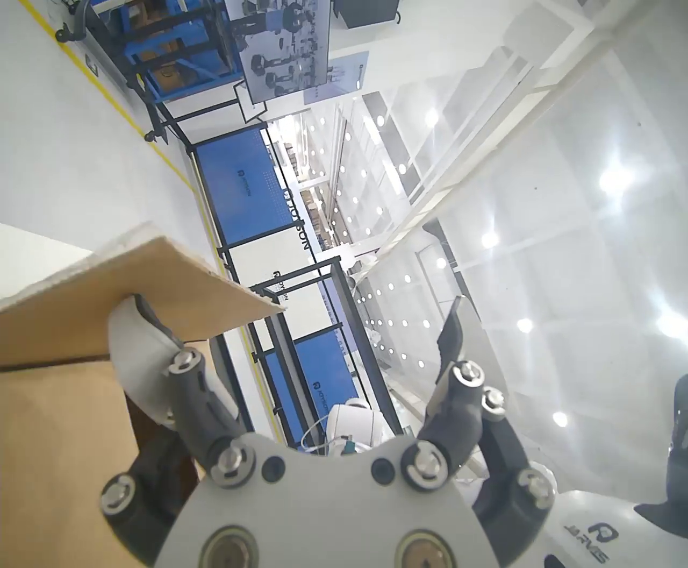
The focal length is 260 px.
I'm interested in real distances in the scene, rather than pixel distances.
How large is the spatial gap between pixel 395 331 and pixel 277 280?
19.623 feet

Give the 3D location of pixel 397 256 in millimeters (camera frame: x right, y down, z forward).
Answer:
(1652, -763, 6197)

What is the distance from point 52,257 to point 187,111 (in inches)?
134.75

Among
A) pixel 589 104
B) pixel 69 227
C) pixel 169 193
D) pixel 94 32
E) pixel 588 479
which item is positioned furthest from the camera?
pixel 588 479

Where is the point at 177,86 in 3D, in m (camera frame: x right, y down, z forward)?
(-1.522, -2.022, 2.444)

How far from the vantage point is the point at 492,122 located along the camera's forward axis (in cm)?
357.5

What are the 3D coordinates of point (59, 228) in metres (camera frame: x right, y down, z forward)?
(-1.199, -0.266, 1.067)

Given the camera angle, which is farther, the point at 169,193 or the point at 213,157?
the point at 213,157

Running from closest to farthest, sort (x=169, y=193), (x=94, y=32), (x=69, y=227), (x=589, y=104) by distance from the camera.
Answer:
1. (x=69, y=227)
2. (x=94, y=32)
3. (x=169, y=193)
4. (x=589, y=104)

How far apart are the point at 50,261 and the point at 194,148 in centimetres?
378.7

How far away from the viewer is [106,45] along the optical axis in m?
1.65

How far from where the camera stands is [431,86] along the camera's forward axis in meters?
3.92

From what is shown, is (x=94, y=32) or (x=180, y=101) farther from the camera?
(x=180, y=101)

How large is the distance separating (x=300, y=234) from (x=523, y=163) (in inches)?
141.18

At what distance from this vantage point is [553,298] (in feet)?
12.88

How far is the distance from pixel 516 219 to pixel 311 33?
3888mm

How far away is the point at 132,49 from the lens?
185.7 cm

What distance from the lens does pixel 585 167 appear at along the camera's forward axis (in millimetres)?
3200

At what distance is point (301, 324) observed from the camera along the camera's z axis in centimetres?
315.7

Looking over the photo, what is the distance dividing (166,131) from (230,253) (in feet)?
4.83

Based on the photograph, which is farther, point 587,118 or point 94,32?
point 587,118

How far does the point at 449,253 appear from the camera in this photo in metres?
5.22

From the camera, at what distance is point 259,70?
2.26 m
